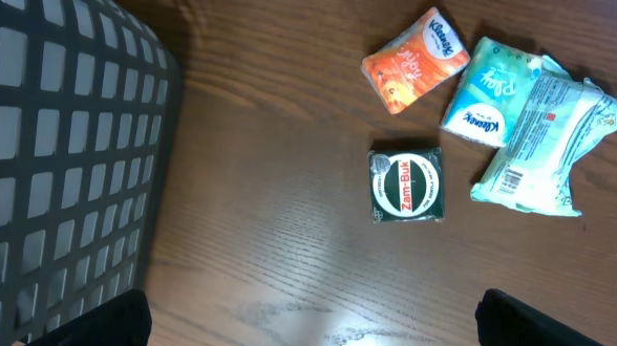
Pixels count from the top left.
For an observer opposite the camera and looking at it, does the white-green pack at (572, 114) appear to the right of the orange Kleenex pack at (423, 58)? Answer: no
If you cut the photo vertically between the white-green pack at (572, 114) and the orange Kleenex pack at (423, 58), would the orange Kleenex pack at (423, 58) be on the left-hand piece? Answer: yes
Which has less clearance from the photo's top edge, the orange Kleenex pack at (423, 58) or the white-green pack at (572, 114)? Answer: the orange Kleenex pack
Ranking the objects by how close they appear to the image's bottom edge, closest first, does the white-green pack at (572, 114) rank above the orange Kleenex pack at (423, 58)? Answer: yes
